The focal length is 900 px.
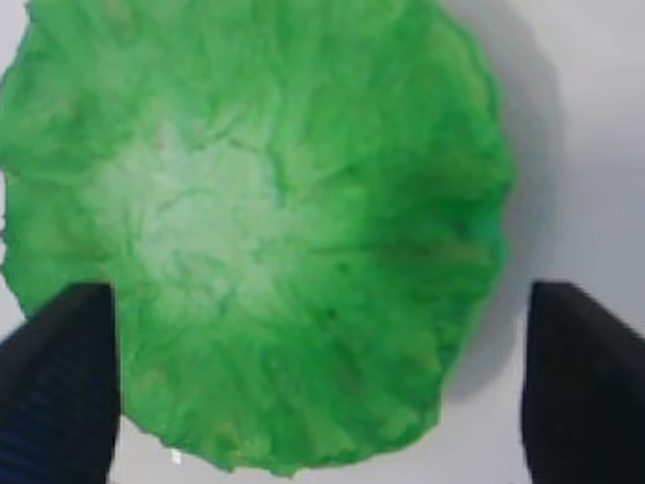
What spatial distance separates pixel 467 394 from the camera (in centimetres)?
19.5

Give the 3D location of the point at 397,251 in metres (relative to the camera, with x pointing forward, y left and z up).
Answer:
(0.173, -0.014, -0.002)

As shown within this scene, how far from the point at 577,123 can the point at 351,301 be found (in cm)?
5.5

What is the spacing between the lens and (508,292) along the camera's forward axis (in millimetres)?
185

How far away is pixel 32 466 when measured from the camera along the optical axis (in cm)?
9.3

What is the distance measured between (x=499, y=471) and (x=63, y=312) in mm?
119

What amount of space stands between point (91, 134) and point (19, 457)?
11.5 cm

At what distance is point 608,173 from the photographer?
0.554 feet

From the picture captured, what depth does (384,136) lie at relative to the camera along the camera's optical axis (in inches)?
6.59

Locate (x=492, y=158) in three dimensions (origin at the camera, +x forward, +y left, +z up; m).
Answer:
(0.161, -0.030, 0.015)

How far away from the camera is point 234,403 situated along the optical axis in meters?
0.20

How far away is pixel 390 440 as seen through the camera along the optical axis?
0.18m

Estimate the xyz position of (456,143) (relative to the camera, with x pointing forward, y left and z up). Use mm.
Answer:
(162, -24, 18)

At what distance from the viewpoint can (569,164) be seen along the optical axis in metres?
0.17

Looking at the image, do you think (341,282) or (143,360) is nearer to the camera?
(341,282)

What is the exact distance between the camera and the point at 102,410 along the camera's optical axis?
0.382 ft

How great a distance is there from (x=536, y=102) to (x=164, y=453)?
136 mm

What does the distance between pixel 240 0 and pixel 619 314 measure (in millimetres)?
95

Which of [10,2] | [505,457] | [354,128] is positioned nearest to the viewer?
[354,128]

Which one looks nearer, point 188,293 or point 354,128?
point 354,128

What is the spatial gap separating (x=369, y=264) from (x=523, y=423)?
0.06 metres

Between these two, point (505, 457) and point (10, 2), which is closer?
point (505, 457)

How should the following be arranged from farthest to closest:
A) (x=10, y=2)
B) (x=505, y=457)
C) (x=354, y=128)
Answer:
(x=10, y=2), (x=505, y=457), (x=354, y=128)
